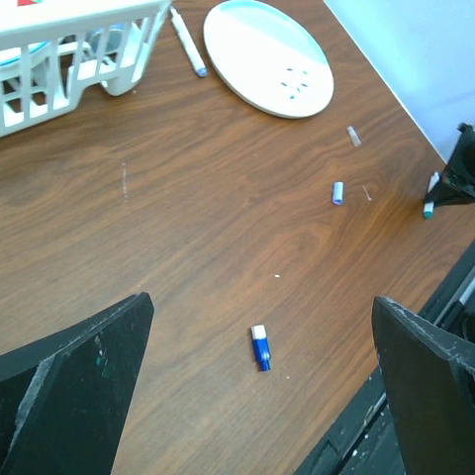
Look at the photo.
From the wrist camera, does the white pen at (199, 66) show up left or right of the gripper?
left
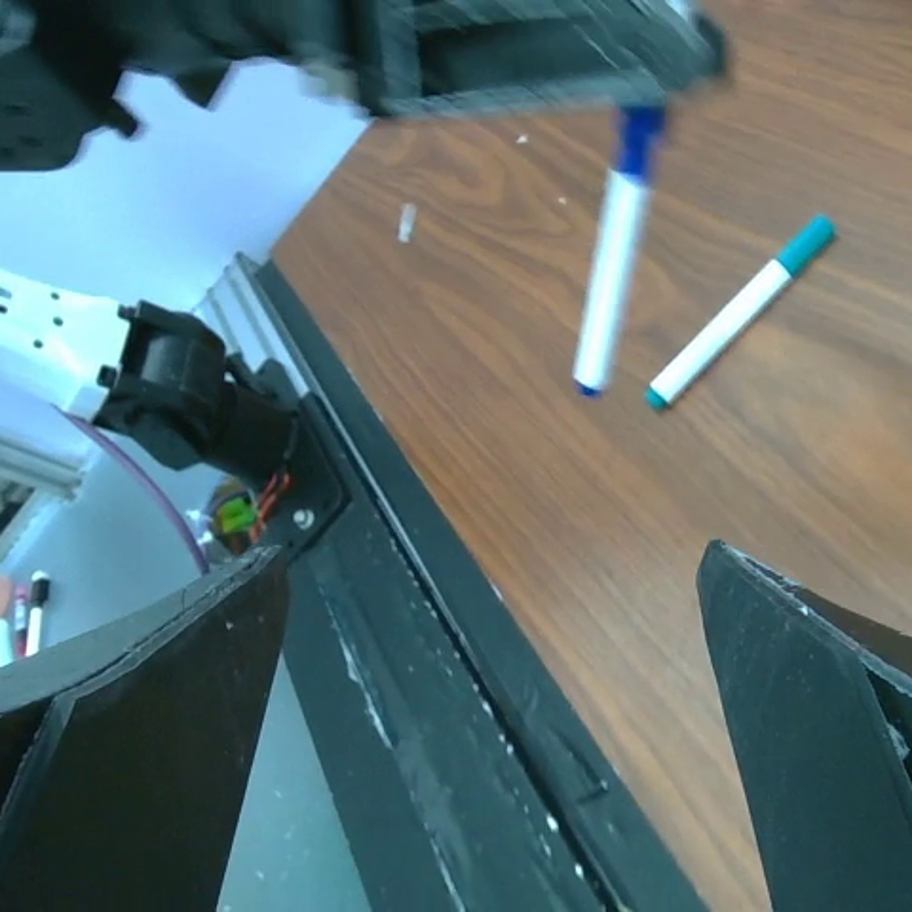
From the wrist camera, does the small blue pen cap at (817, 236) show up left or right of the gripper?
right
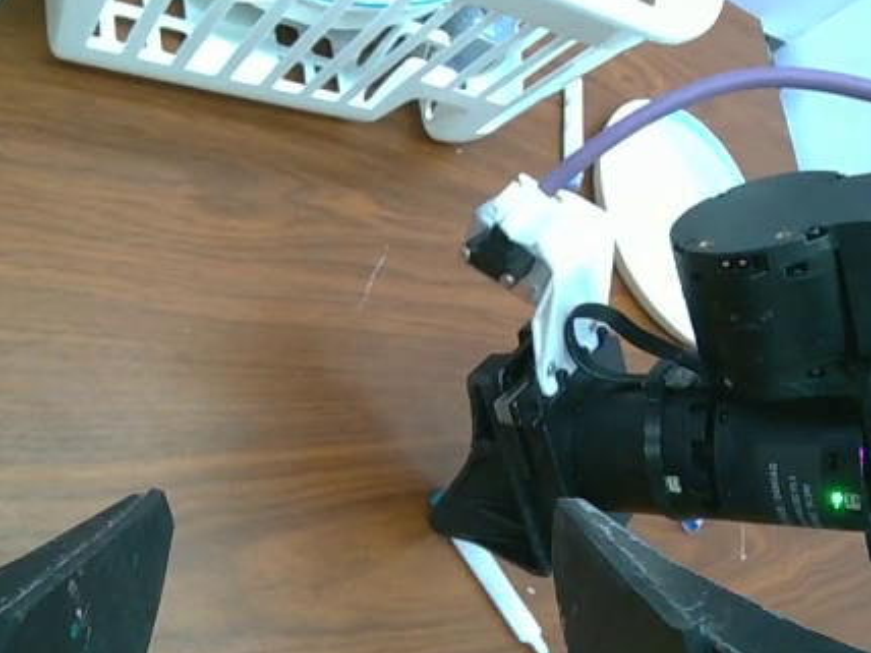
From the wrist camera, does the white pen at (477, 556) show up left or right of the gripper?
right
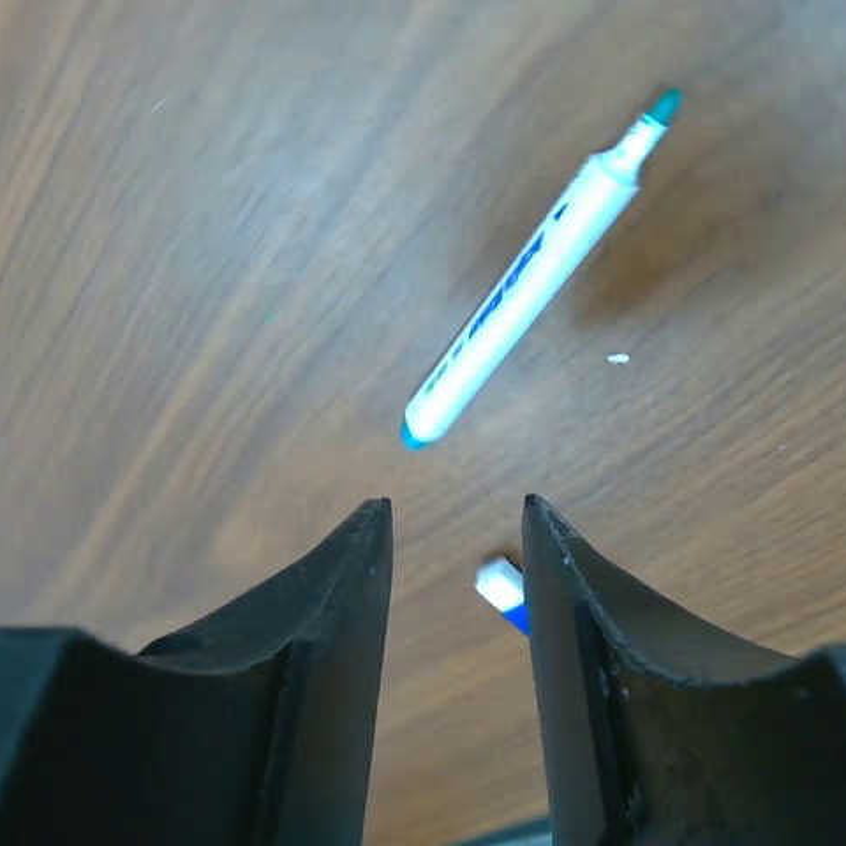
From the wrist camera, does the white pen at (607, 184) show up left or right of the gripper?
right
